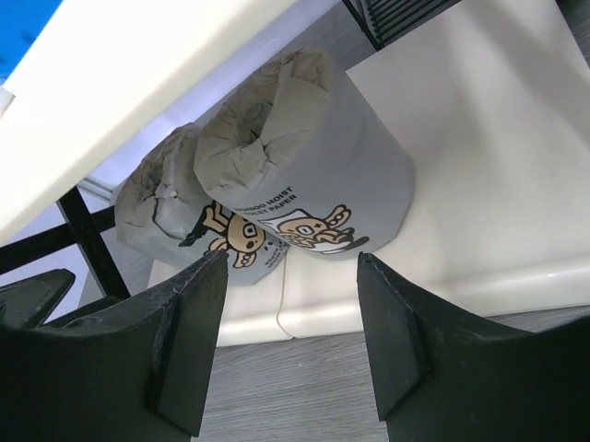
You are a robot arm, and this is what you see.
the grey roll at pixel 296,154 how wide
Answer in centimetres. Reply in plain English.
Around 9.0 centimeters, I'd say.
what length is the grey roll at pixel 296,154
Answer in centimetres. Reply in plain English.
Looks like 13.4 centimeters.
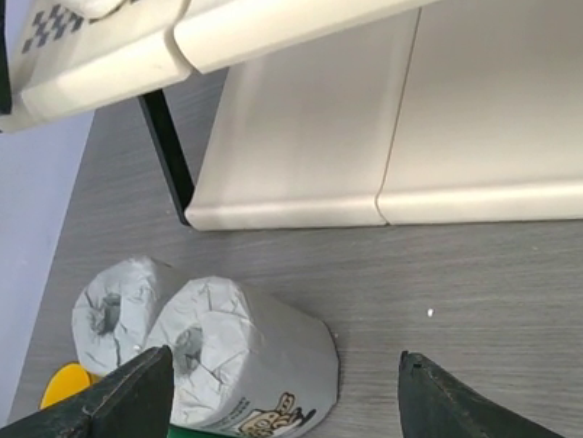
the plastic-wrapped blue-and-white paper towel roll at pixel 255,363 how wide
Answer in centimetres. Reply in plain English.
Around 9.8 centimeters, I'd say.
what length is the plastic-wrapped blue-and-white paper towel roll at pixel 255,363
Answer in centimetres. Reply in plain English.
Looks like 14.2 centimeters.
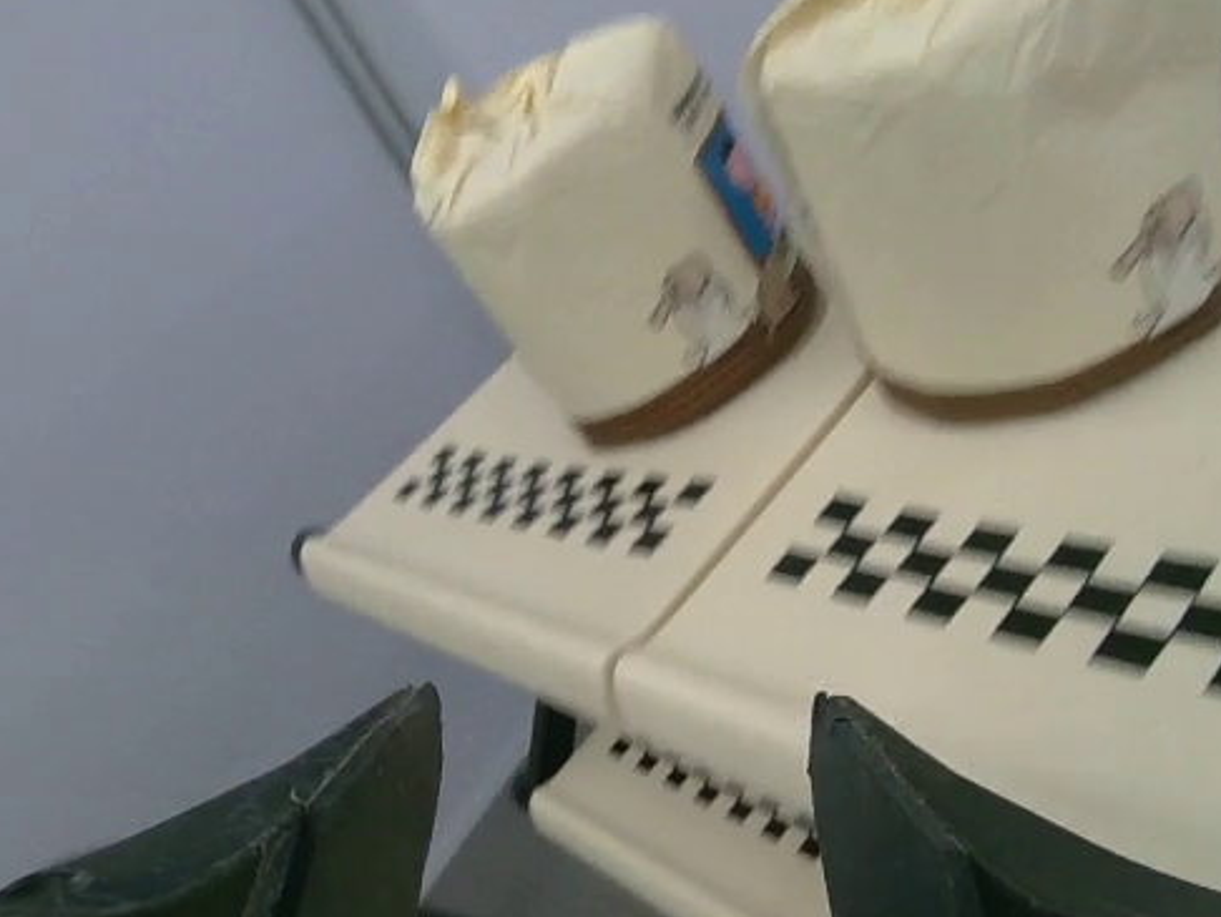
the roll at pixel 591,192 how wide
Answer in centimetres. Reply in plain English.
Around 10.4 centimeters, I'd say.
